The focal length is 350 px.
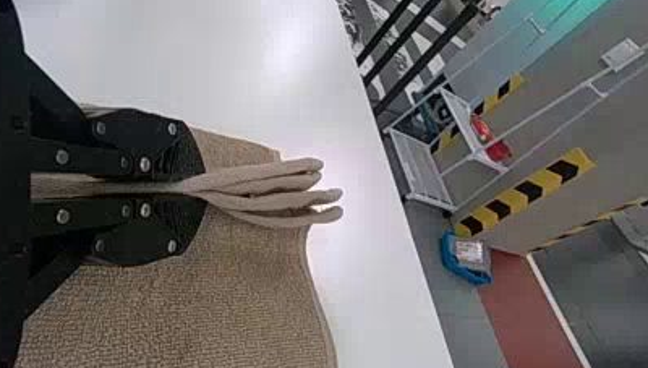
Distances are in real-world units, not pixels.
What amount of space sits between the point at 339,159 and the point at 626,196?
235.0 cm

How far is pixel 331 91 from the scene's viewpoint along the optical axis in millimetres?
527

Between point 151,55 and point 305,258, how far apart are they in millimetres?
254

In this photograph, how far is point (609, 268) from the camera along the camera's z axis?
12.096 ft

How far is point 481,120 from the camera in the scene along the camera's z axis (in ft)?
6.642

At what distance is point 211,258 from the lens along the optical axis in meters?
0.237

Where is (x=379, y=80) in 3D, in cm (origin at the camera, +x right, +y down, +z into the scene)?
(45.1, -83.6, 283.5)

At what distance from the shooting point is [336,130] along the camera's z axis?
47.1cm

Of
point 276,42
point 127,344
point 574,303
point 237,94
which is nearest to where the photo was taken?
point 127,344

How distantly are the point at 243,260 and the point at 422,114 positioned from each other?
8.449 ft

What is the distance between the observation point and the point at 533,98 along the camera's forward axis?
6.477 ft

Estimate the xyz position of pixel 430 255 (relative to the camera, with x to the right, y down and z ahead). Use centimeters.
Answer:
(56.9, 38.2, 188.0)

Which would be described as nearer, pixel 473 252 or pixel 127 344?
pixel 127 344

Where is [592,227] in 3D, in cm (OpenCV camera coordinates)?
(327.4, 53.4, 424.8)

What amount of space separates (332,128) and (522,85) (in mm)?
2017

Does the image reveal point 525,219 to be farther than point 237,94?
Yes

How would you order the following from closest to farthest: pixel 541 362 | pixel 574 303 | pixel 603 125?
pixel 603 125, pixel 541 362, pixel 574 303

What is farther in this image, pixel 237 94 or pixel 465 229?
pixel 465 229

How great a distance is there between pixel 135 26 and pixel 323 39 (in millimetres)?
340

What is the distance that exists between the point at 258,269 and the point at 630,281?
5.106 metres

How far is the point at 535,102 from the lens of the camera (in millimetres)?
1957

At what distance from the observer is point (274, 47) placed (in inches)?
19.97

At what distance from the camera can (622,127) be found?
160.1 centimetres
